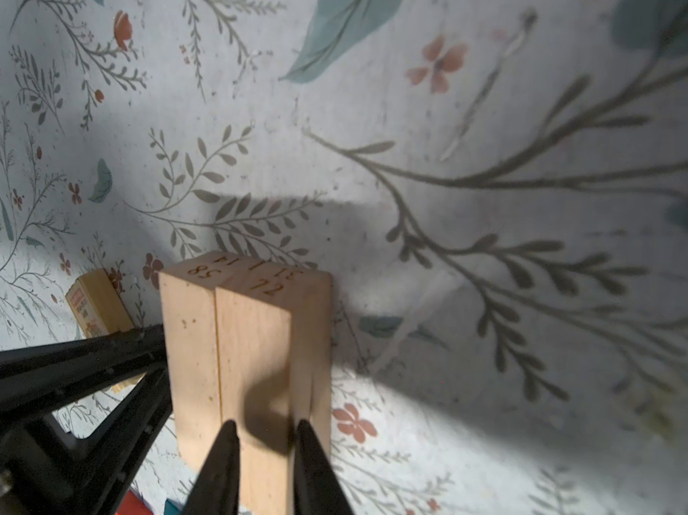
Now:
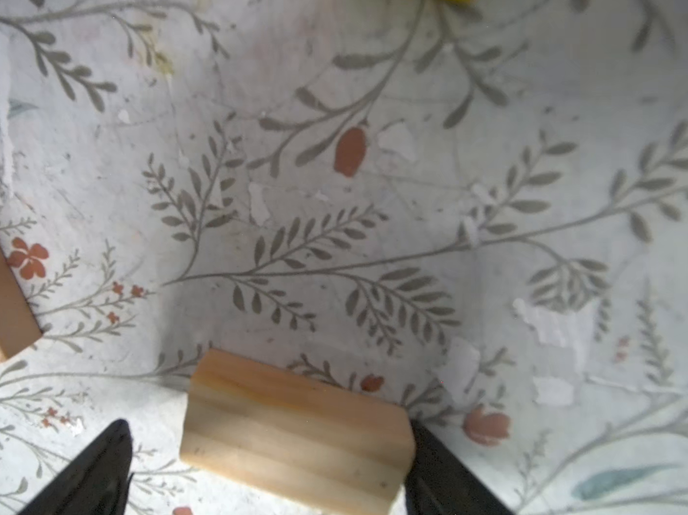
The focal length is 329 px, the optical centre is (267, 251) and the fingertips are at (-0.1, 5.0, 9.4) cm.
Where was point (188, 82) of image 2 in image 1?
[683, 459]
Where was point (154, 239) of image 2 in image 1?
[509, 513]
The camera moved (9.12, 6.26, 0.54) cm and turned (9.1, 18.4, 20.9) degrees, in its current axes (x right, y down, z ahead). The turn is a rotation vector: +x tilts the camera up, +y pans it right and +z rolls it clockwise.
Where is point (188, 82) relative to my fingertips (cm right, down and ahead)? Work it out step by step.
Same point in image 1: (683, 459)
Lens distortion: small
Without the rotation = (683, 459) rotated by (-9.1, -18.4, -20.9) degrees = (539, 348)
Shift in x = 539 - 188 = 351 px
Pixels from centre = 539 - 267 = 272 px
Depth = (focal length * move right - pixels from centre * move ahead) / shift = (329 * 9.12 - 272 * 0.54) / 351 = (3000.48 - 146.88) / 351 = 2853.6 / 351 = 8.1 cm
Right of the camera: about -2.0 cm
Down from the camera: about -3.9 cm
Offset = (right, down, depth) - fingertips = (-2.0, -3.9, 8.1) - (-0.1, 5.0, 9.4) = (-1.9, -8.9, -1.3) cm
Between the fingers? no
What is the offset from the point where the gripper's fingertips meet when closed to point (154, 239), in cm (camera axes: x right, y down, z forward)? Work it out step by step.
Same point in image 1: (509, 513)
Lens distortion: small
Without the rotation = (509, 513) rotated by (-9.1, -18.4, -20.9) degrees = (466, 460)
Shift in x = 466 - 154 = 312 px
Pixels from centre = 466 - 267 = 199 px
Depth = (focal length * move right - pixels from centre * move ahead) / shift = (329 * 9.12 - 199 * 0.54) / 312 = (3000.48 - 107.46) / 312 = 2893.02 / 312 = 9.3 cm
Right of the camera = (x - centre x) * depth / focal length = (154 - 267) * 9.3 / 329 = -3.2 cm
Down from the camera = (y - centre y) * depth / focal length = (239 - 251) * 9.3 / 329 = -0.3 cm
Offset = (right, down, depth) - fingertips = (-3.2, -0.3, 9.3) - (-0.1, 5.0, 9.4) = (-3.1, -5.3, -0.1) cm
Between the fingers? no
